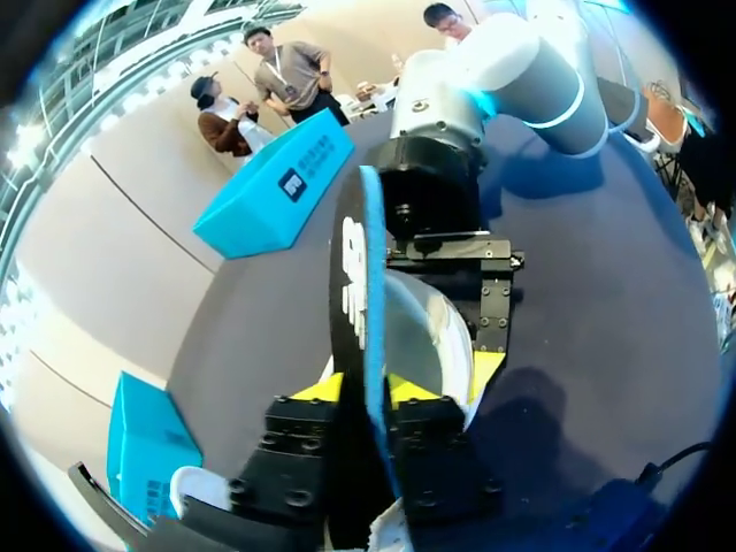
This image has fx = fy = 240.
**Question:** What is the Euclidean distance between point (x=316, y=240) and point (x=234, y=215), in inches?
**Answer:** approximately 6.5 inches

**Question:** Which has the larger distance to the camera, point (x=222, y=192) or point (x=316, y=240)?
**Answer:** point (x=222, y=192)

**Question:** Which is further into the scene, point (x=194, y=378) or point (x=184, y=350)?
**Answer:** point (x=184, y=350)

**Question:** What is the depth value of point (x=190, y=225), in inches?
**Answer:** approximately 50.9 inches

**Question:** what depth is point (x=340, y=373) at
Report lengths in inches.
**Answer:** approximately 4.5 inches

